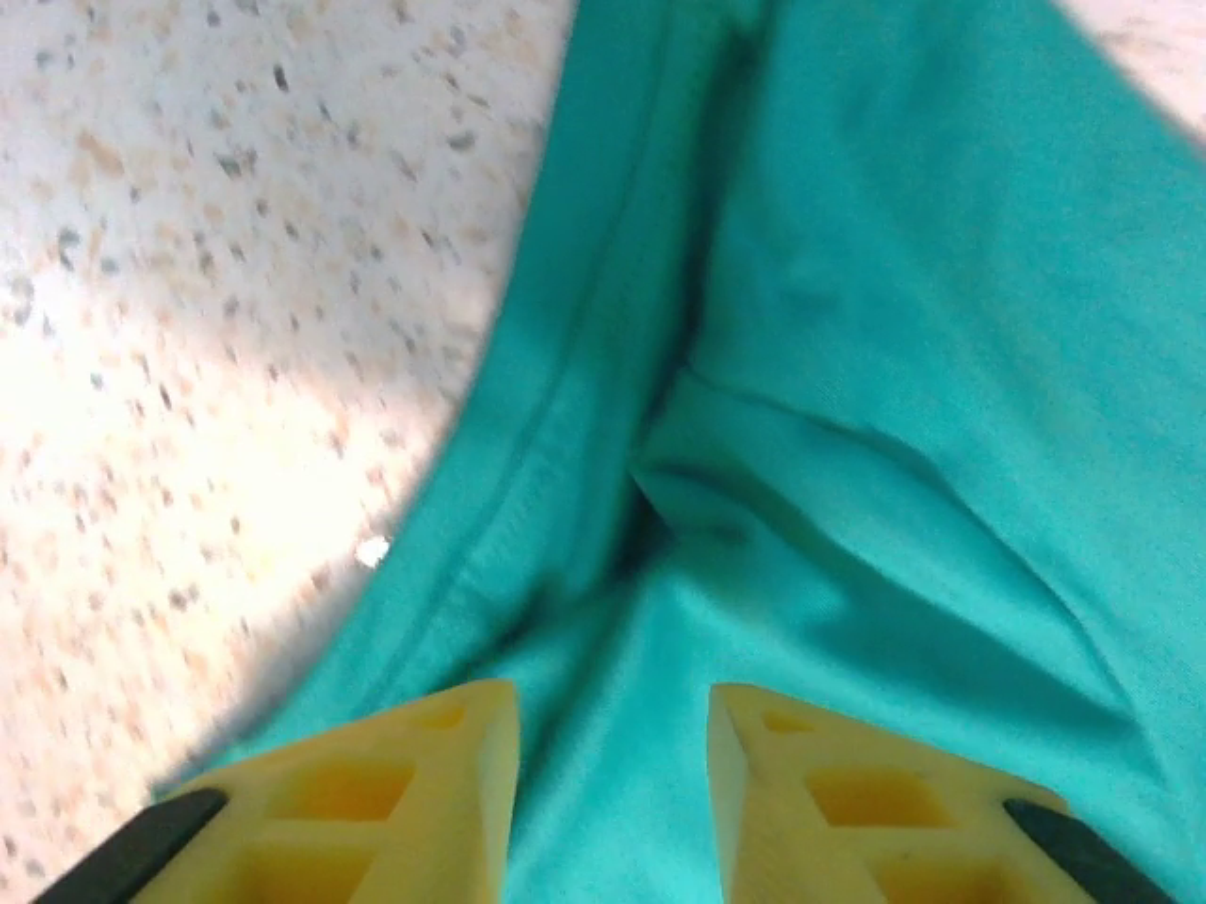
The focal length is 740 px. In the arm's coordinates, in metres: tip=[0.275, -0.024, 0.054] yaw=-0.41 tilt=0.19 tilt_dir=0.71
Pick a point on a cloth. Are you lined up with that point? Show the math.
Cloth: at (835, 415)
Going straight down, the gripper lands at: (594, 562)
Gap right in the picture ≈ 0.044 m
Gap up in the picture ≈ 0.028 m
Picture right, in the arm's axes = (cos(yaw), sin(yaw)) = (cos(-0.41), sin(-0.41)) = (0.917, -0.399)
Picture up, in the arm's axes = (-sin(yaw), cos(yaw)) = (0.399, 0.917)
Move = gap right × picture right + gap up × picture up = 0.044 × (0.917, -0.399) + 0.028 × (0.399, 0.917) = (0.052, 0.008) m
New position = tip + move = (0.275, -0.024) + (0.052, 0.008) = (0.327, -0.016) m
Length of the move = √(0.052² + 0.008²) = 0.053 m
Lined up (within 0.02 m)? 0.053 ≥ 0.02, so no
